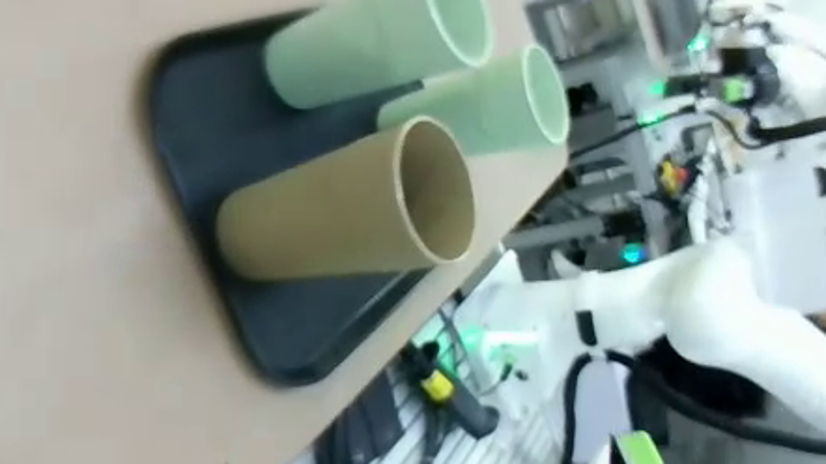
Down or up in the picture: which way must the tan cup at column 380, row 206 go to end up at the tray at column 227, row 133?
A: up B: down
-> A: up
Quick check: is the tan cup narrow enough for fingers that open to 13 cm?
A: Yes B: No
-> A: Yes
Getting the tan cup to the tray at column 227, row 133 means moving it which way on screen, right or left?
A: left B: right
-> A: left
